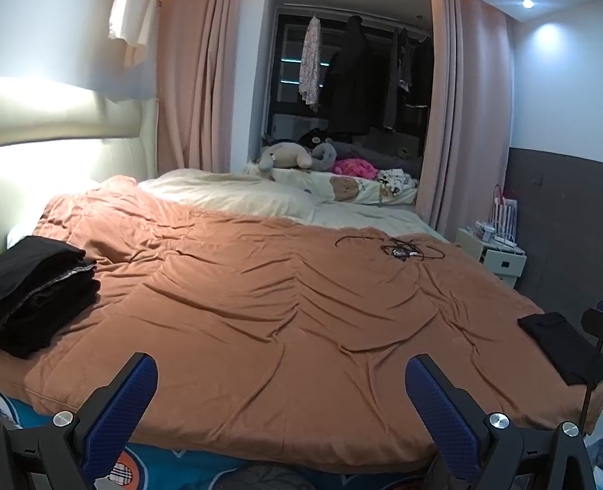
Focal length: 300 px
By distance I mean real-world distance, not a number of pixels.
Could you work out the distance between pixel (x=151, y=331) and pixel (x=449, y=235)?
Answer:
1.90 metres.
Give me the range from the camera to pixel (x=449, y=235).
Answer:
1.85 metres.
What's the depth of pixel (x=264, y=45) in this frame?
Answer:
1.67 metres.
Give me the range from the camera to pixel (x=44, y=410).
Answer:
0.25 metres.
Is the gap between the camera and pixel (x=151, y=331) smaller than 1 metre? Answer yes or no.
Answer:
Yes.
Where along the depth axis is pixel (x=384, y=185), counting from the camera?
Answer:
1.88 metres.
Let me know the depth of pixel (x=420, y=177).
Answer:
1.81 metres.
